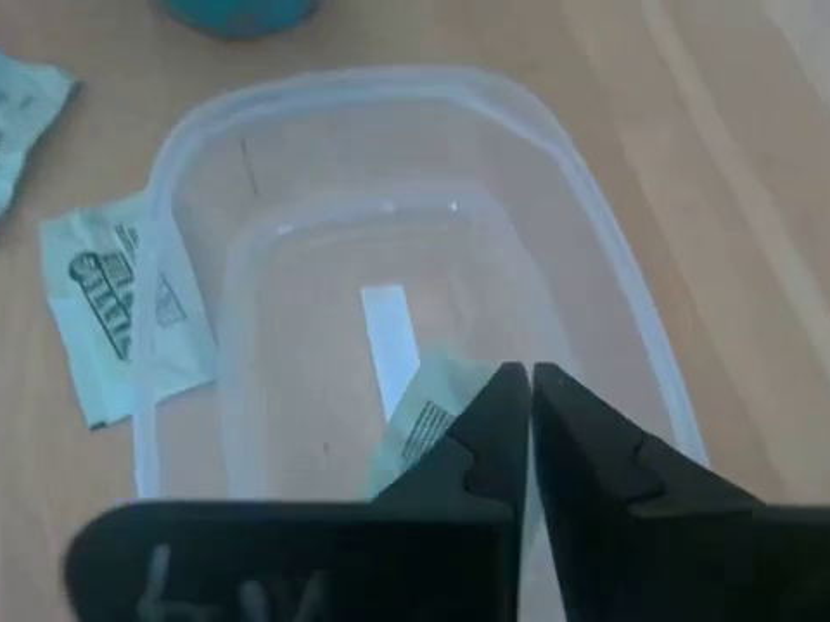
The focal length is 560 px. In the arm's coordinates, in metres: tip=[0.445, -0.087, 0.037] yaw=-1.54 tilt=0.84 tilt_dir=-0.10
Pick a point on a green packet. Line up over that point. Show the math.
Green packet: pixel (89, 239)
Where the gripper would land: (493, 453)
Offset right in the picture ≈ -0.111 m
Offset up in the picture ≈ 0.052 m
Picture right, in the arm's axes = (cos(yaw), sin(yaw)) = (cos(-1.54), sin(-1.54)) = (0.031, -1.000)
Picture up, in the arm's axes = (-sin(yaw), cos(yaw)) = (1.000, 0.031)
Move = offset right * picture right + offset up * picture up = -0.111 * (0.031, -1.000) + 0.052 * (1.000, 0.031) = (0.049, 0.113) m
Goal = tip + move = (0.445, -0.087) + (0.049, 0.113) = (0.494, 0.026) m
Length of the move = sqrt(0.049^2 + 0.113^2) = 0.123 m
Lined up before the move (within 0.02 m)? 0.123 >= 0.02, so no
